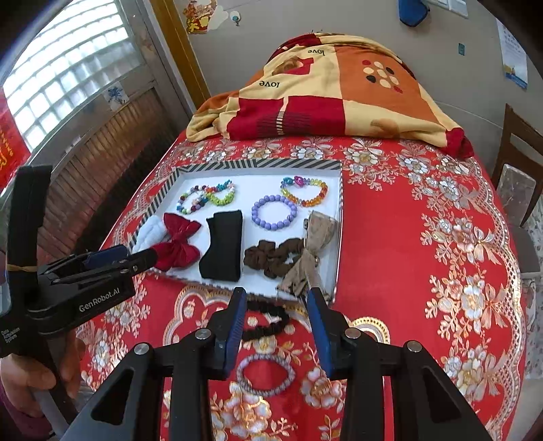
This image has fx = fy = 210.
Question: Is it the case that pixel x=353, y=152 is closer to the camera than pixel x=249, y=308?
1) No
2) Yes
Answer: 1

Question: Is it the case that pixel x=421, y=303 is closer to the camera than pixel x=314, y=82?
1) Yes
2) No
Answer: 1

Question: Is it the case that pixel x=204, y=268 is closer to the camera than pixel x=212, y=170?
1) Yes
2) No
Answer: 1

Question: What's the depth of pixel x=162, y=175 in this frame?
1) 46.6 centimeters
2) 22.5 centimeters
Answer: 1

